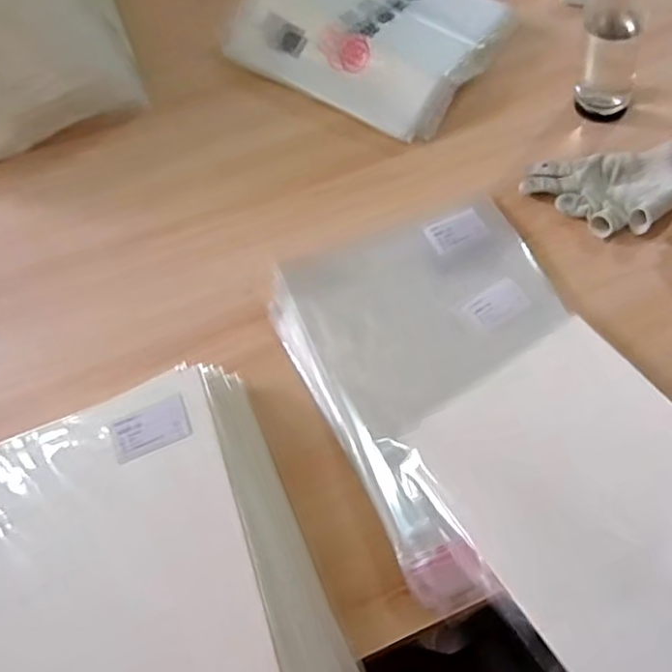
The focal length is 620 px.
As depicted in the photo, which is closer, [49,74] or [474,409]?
[474,409]

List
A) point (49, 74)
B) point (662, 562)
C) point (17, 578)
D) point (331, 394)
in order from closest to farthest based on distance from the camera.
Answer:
point (662, 562) → point (17, 578) → point (331, 394) → point (49, 74)

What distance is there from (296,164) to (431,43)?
0.702ft

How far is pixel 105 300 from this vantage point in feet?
2.451

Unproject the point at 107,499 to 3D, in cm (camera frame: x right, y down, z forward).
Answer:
(-17.0, 13.1, 52.4)

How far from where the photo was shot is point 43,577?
0.507m

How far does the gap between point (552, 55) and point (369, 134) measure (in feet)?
0.803

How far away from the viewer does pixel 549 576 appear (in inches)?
17.51

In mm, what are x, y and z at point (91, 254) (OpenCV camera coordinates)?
(-260, -86, 778)

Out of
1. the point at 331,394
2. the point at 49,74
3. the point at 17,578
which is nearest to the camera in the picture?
the point at 17,578

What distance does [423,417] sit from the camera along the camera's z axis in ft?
1.828

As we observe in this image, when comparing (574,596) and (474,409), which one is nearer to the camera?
(574,596)

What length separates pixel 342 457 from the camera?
0.570 metres

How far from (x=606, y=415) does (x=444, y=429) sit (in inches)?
5.75

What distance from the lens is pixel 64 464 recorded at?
540 millimetres

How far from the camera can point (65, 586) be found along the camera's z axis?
49.9 cm

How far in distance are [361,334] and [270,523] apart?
0.650ft

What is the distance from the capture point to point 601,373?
0.520 metres

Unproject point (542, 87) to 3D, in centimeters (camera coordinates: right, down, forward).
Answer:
(24.8, -29.2, 71.5)

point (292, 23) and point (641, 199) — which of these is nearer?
point (641, 199)

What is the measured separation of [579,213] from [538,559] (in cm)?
36.4

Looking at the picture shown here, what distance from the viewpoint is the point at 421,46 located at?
2.452 feet

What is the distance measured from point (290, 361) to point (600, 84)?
1.459ft
